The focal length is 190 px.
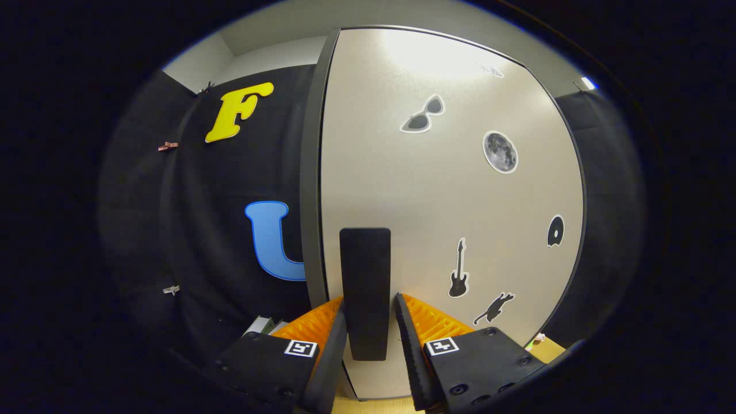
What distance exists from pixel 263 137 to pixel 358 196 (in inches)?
23.86

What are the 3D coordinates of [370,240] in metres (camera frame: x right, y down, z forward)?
(-0.001, 0.019, 0.121)

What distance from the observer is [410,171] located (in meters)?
0.14

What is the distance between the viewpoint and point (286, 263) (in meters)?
0.54

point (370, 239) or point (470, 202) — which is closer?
point (370, 239)

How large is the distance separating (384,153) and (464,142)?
76 millimetres

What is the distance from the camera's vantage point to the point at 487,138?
0.14 meters

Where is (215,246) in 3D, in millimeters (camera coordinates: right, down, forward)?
(-567, 132, 499)

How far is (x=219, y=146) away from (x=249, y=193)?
279mm

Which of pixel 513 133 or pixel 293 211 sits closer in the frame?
pixel 513 133

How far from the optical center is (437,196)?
0.15 meters

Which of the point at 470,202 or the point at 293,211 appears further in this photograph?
the point at 293,211

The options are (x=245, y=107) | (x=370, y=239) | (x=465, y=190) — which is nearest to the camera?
(x=370, y=239)

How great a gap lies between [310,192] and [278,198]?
46.9cm

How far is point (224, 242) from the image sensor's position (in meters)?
0.51

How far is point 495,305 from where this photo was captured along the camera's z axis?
0.16m

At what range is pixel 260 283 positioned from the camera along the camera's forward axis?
0.53m

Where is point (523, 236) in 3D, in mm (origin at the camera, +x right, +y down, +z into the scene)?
(163, 27, 154)

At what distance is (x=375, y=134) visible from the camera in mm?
141

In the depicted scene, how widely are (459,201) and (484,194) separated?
0.03 meters

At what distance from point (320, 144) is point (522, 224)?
21.7 centimetres

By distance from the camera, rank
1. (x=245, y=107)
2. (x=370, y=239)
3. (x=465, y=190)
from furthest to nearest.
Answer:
(x=245, y=107) > (x=465, y=190) > (x=370, y=239)

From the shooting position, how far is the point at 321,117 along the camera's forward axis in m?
0.14
